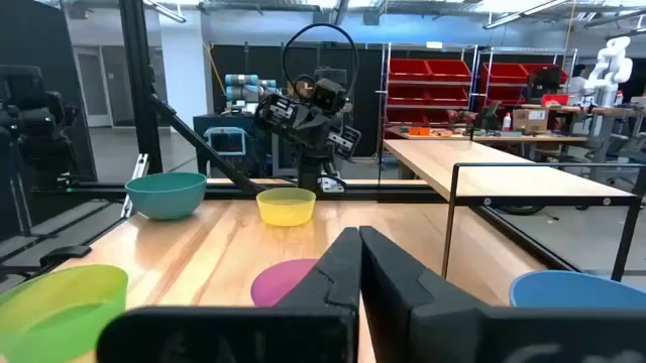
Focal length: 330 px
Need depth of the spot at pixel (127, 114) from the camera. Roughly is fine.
Around 388cm.
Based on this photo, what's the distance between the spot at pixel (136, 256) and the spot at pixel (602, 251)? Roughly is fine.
295cm or so.
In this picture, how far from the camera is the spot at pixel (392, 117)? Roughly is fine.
It's about 443cm away.
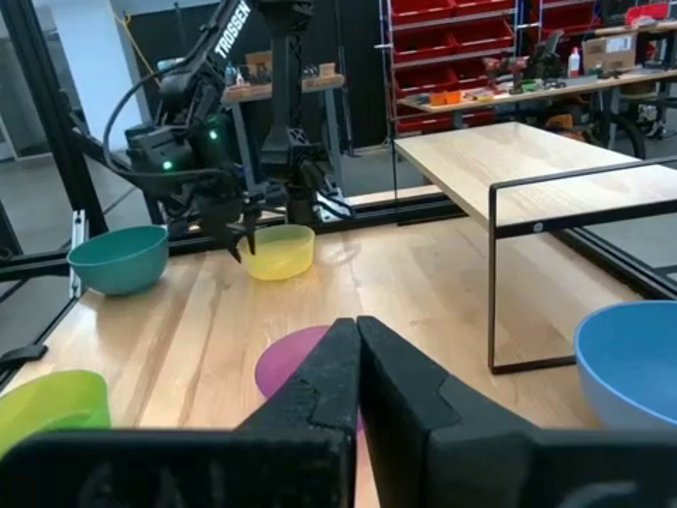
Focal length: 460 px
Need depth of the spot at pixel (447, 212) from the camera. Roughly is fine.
Around 80cm.
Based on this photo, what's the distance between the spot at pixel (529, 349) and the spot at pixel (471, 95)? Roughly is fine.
296cm or so.
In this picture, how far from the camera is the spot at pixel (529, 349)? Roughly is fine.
It's about 45cm away.
